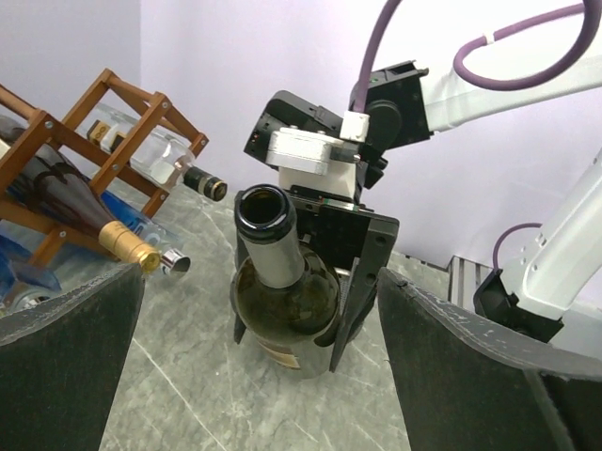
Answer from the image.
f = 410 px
Toward the wine bottle @ (286, 290): does the blue bottle @ (6, 286) go closer to the camera or farther from the camera?
Answer: closer
To close up the space between the gripper and the blue bottle @ (6, 286), which way should the gripper move sideways?
Answer: left
To avoid the wine bottle @ (286, 290), does the gripper go right or left?
Answer: left
